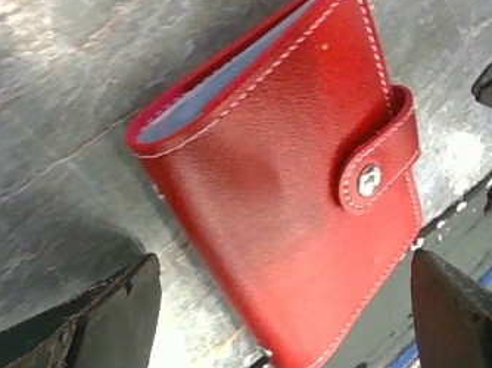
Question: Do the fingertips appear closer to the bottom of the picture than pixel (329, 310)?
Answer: no

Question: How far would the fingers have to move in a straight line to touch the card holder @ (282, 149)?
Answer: 31 millimeters

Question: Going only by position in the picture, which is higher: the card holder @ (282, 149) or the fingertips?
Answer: the card holder @ (282, 149)

